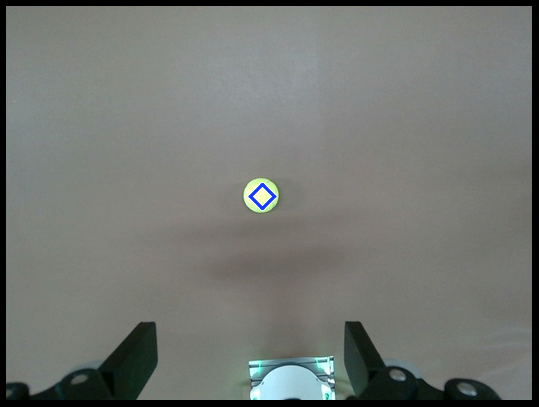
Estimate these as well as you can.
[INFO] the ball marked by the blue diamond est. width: 68 mm
